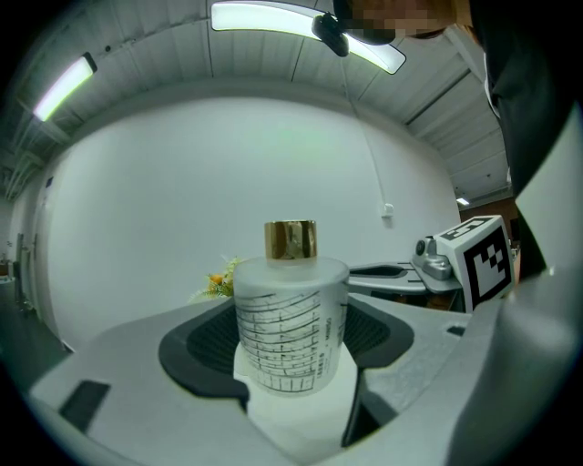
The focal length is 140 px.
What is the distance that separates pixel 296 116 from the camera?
73.6cm

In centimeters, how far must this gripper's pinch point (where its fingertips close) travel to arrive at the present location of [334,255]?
62.2

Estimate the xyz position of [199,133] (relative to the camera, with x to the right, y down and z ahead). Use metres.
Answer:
(-0.533, -0.566, 0.602)

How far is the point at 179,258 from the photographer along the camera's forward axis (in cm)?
53.7

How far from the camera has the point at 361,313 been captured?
0.202 ft

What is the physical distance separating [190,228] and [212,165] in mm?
338

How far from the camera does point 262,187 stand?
64.8 centimetres

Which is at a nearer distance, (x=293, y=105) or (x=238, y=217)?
(x=238, y=217)

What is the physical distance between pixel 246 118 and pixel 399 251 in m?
1.305

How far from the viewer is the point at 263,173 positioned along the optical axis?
0.656 metres

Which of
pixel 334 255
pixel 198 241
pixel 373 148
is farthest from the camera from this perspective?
pixel 373 148

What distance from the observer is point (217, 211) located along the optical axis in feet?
1.949

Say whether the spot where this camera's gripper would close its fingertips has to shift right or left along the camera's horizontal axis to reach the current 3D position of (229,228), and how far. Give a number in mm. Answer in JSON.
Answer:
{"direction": "left", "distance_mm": 295}

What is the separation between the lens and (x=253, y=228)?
0.621m

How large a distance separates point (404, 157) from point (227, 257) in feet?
5.085

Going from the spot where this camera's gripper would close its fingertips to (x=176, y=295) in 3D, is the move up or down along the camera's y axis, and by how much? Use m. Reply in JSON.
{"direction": "down", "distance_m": 0.259}

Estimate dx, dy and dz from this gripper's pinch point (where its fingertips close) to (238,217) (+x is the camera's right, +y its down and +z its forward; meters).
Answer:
(-0.256, -0.120, 0.502)

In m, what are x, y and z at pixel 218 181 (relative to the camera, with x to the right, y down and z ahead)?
(-0.360, -0.245, 0.606)

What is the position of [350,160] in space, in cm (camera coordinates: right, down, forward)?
(37.1, -44.9, 77.7)

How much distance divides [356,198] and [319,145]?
1.293 feet

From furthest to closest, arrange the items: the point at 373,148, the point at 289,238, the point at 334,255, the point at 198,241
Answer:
the point at 373,148
the point at 334,255
the point at 198,241
the point at 289,238

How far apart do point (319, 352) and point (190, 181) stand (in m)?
0.798

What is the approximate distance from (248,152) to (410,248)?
1243 mm

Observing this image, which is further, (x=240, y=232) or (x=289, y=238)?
(x=240, y=232)

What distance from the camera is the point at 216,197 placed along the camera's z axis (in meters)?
0.598

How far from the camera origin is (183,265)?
1.768 ft

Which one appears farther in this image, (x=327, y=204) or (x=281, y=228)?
(x=327, y=204)
